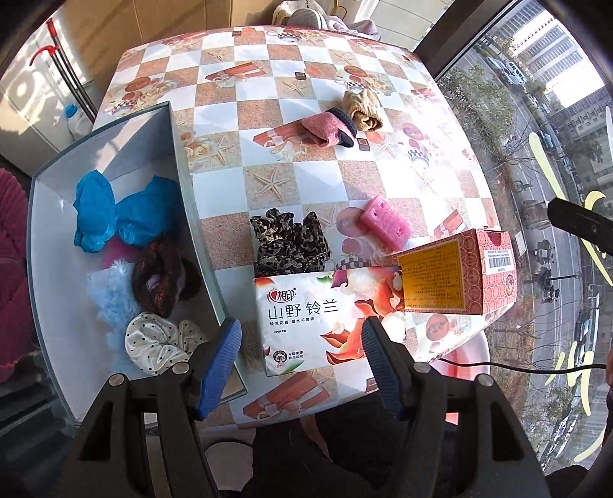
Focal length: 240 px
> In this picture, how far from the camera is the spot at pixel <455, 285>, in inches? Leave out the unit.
7.4
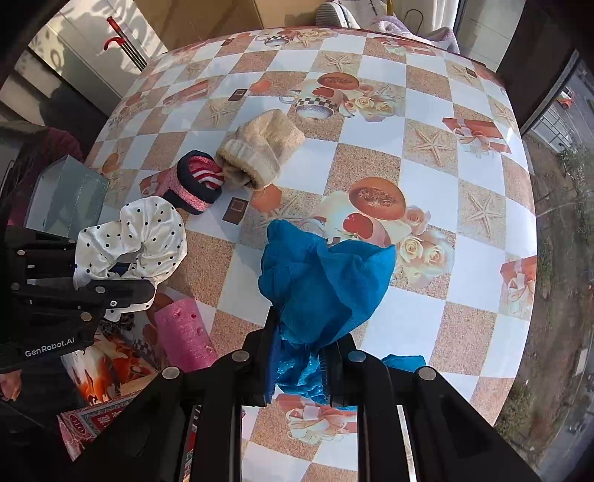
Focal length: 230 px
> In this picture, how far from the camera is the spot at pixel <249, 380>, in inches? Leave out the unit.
2.7
